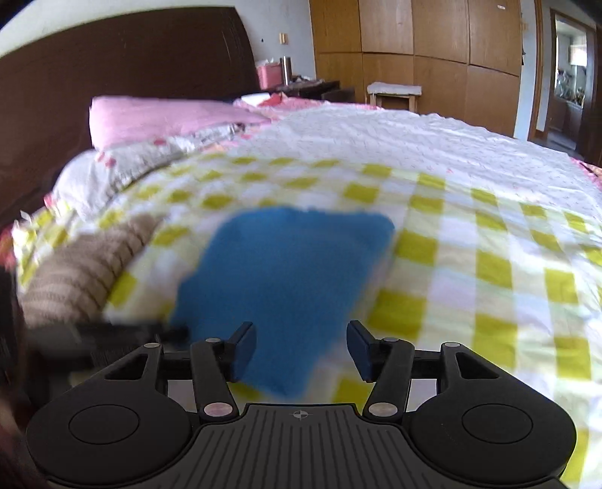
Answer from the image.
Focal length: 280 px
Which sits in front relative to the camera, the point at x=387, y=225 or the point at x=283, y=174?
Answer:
That would be the point at x=387, y=225.
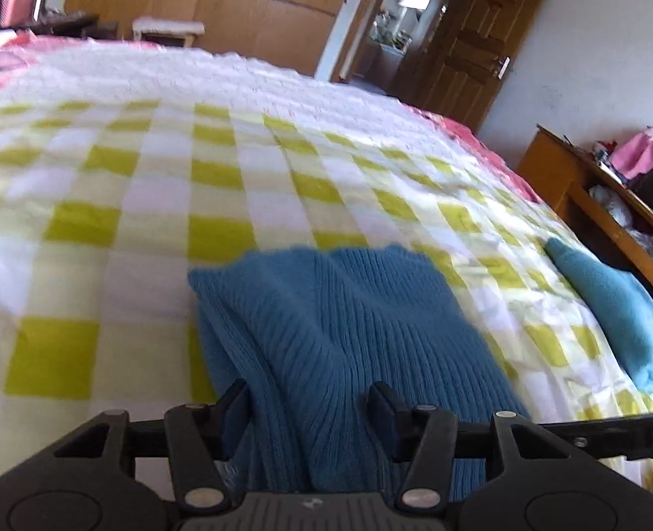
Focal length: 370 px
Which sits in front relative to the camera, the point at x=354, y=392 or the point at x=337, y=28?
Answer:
That would be the point at x=354, y=392.
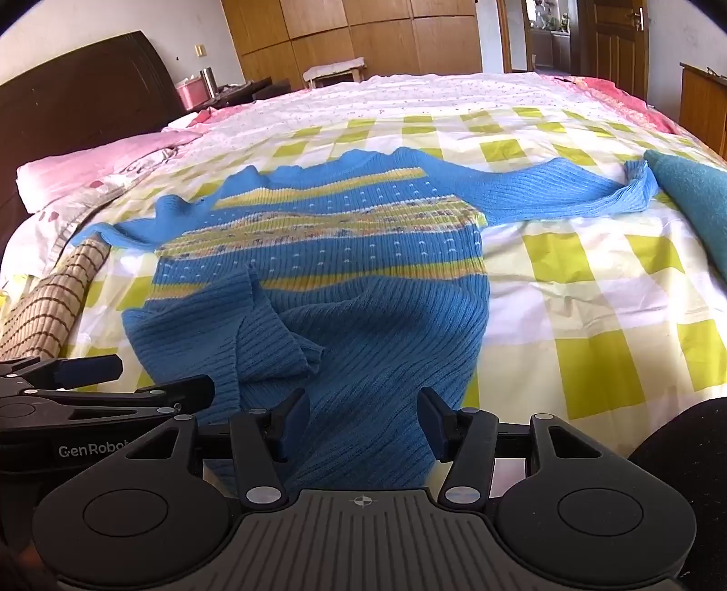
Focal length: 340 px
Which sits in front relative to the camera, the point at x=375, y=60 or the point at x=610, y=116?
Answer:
That would be the point at x=610, y=116.
